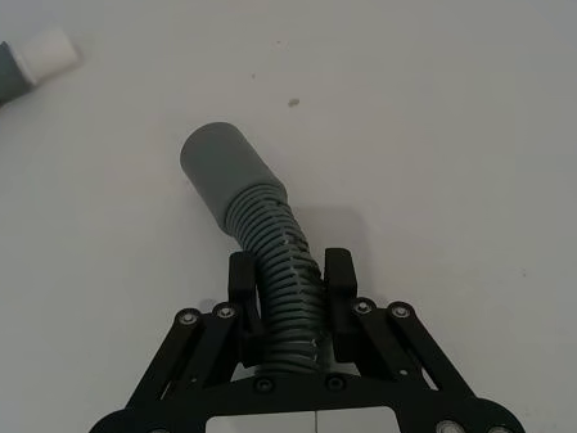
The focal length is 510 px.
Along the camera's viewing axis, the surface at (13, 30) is 27.1 centimetres out.
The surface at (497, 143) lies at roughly 20.0 centimetres from the camera.
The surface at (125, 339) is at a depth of 17.1 centimetres.
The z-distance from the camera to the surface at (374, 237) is 18.3 centimetres.
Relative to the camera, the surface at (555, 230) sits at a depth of 17.8 centimetres.
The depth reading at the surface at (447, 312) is 16.6 centimetres.
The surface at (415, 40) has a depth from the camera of 23.6 centimetres.
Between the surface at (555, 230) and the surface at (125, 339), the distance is 15.3 centimetres.
